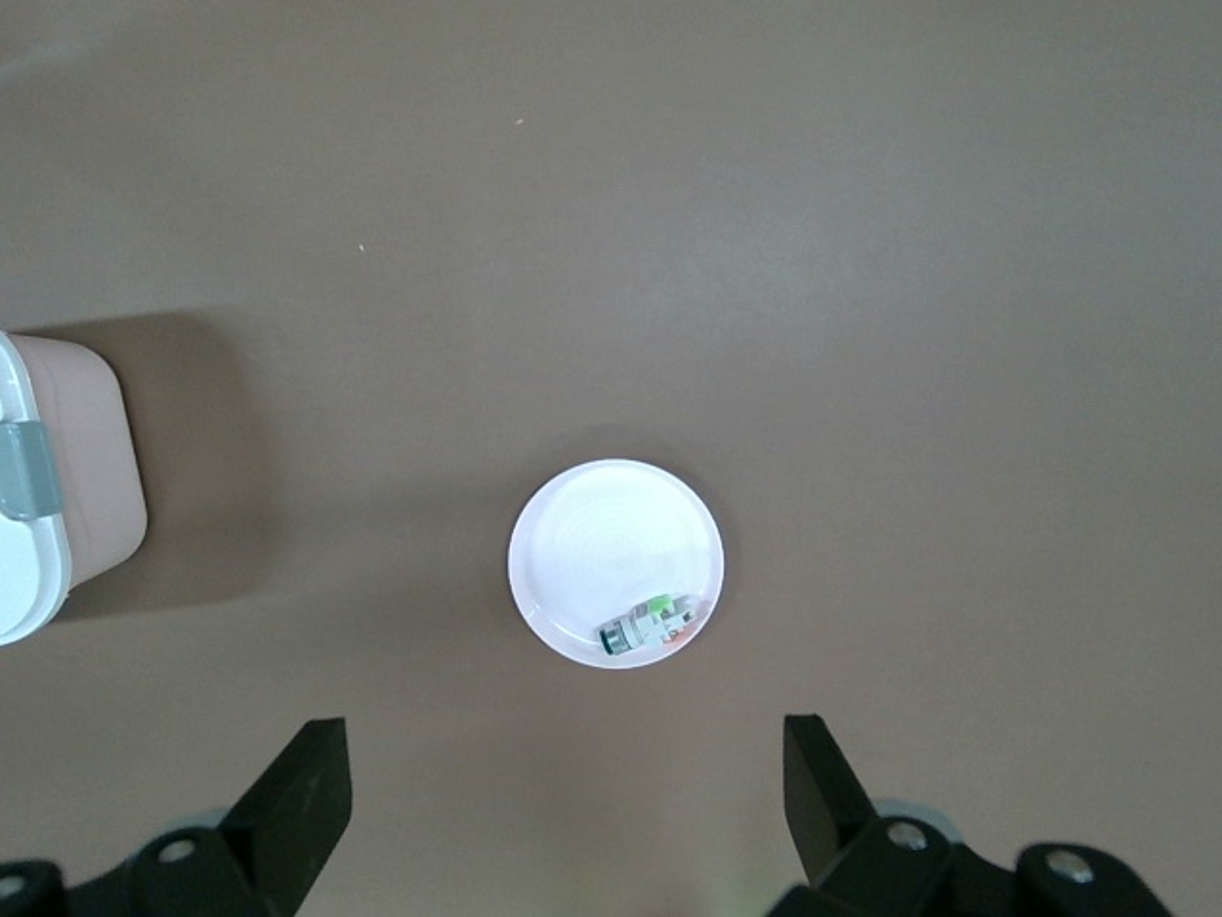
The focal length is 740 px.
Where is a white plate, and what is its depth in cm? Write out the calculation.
Position in the image: (613, 535)
Edges: (508, 564), (722, 564)
Span in the image = 722 - 508 = 214 px
True span ≈ 18.4 cm
Depth = focal length * true span / span in the image = 740 * 18.4 / 214 = 63.6 cm
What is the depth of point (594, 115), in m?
0.598
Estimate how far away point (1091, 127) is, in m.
0.590
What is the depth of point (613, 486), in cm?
63.4
